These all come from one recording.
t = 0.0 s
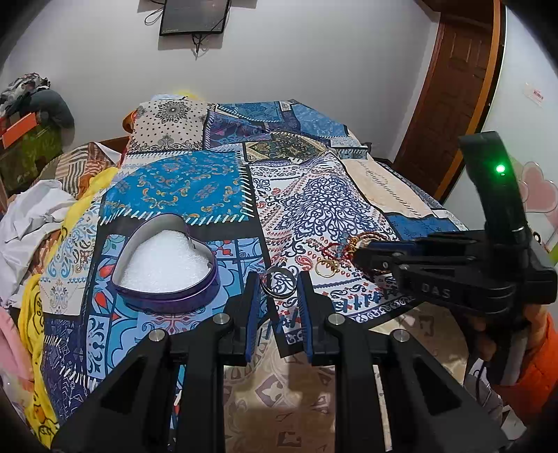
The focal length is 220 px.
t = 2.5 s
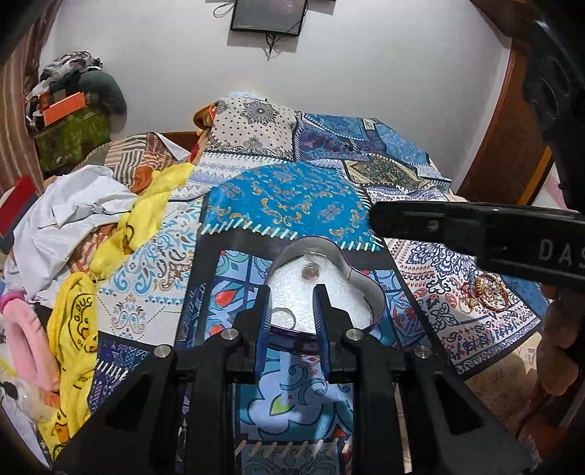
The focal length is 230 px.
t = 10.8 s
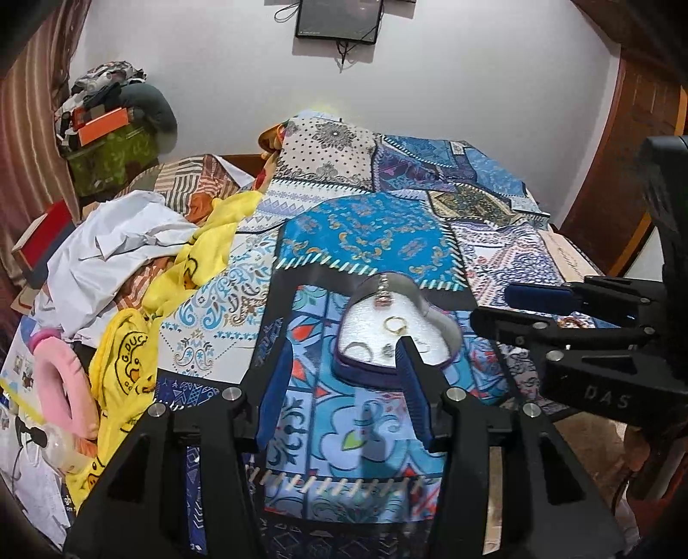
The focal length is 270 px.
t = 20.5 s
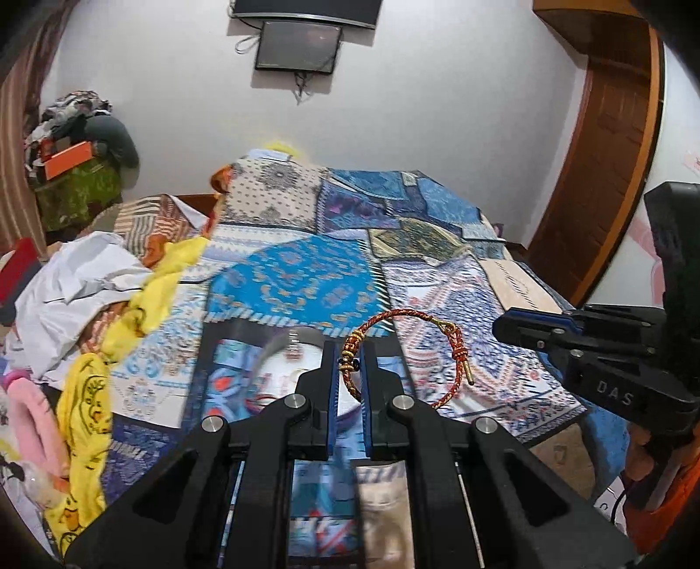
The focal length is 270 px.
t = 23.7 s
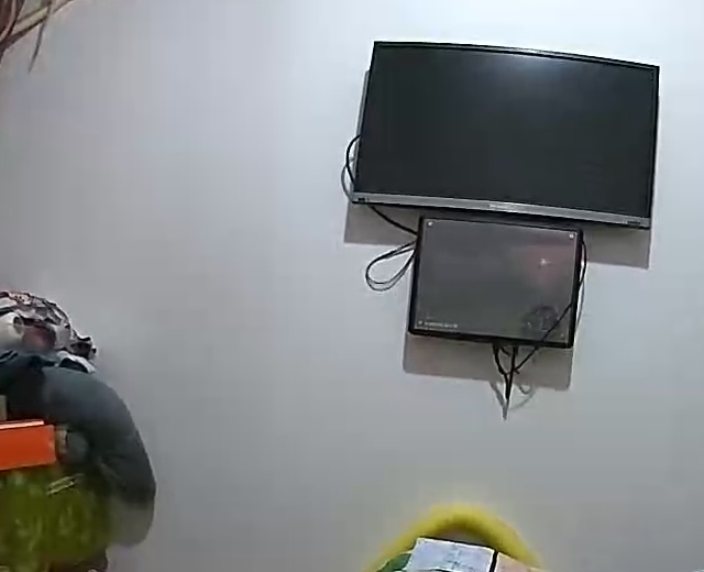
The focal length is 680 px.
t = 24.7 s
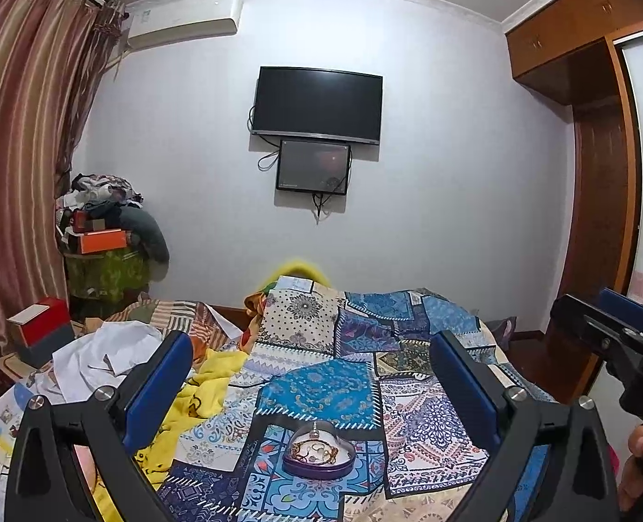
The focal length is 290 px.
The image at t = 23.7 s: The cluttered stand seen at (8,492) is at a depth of 1.39 meters.
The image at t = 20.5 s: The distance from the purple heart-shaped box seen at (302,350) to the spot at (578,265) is 2.05 meters.
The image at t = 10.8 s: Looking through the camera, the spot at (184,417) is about 0.06 meters away.
